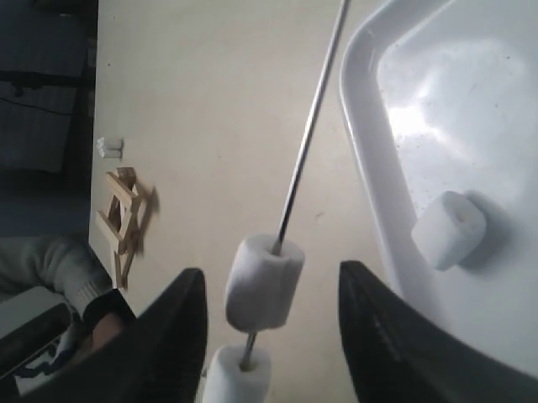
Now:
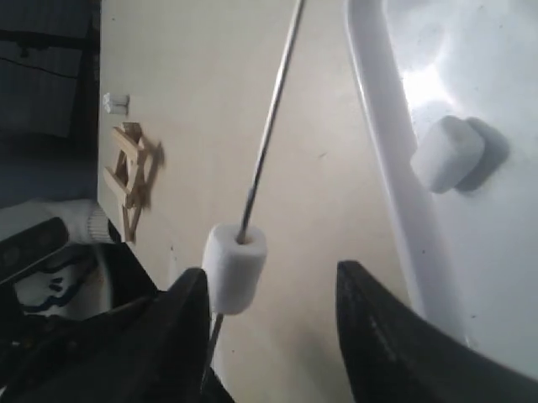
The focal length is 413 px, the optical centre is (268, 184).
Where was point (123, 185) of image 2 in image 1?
[116, 231]
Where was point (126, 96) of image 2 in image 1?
[120, 140]
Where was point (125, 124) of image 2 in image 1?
[119, 170]
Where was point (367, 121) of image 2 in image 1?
[365, 187]
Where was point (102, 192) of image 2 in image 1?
[94, 236]
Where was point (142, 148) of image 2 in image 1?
[136, 195]
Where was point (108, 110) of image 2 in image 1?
[101, 154]
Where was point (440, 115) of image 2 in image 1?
[438, 188]
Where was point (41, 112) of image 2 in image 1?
[34, 149]
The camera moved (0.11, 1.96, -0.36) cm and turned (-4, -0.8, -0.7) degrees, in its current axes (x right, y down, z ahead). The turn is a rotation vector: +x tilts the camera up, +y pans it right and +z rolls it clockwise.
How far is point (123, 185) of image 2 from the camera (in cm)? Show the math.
In image 1: (116, 231)
Lens distortion: small
Without the rotation = (116, 231) rotated by (4, 0.8, 0.7) degrees = (123, 200)
Parallax in y = 200 − 185 = 15 px
Pixels from centre = 200 − 184 = 16 px
Depth = (focal length × move down − pixels from centre × move ahead) / parallax = (413 × 1.96 − 16 × (-0.36)) / 15 = (809.48 − (-5.76)) / 15 = 815.24 / 15 = 54.3 cm
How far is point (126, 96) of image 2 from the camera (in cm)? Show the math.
In image 1: (120, 140)
Lens distortion: small
Without the rotation = (120, 140) rotated by (4, 0.8, 0.7) degrees = (126, 109)
Parallax in y = 109 − 96 = 13 px
Pixels from centre = 109 − 184 = -75 px
Depth = (focal length × move down − pixels from centre × move ahead) / parallax = (413 × 1.96 − (-75) × (-0.36)) / 13 = (809.48 − 27) / 13 = 782.48 / 13 = 60.2 cm
